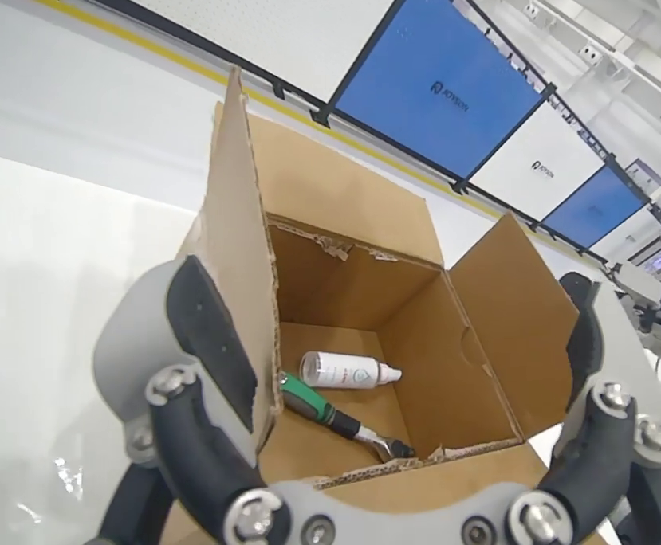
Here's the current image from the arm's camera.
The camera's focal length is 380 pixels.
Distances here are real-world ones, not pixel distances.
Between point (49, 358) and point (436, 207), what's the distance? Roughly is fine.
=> around 2.8 metres
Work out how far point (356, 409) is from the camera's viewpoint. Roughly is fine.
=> around 0.5 metres
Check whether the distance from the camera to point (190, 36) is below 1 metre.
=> nope
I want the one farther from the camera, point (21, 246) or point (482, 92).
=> point (482, 92)
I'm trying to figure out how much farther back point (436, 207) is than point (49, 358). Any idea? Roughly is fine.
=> around 2.5 metres
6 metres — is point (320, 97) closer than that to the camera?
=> yep
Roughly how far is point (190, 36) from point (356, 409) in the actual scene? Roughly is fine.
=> around 2.3 metres
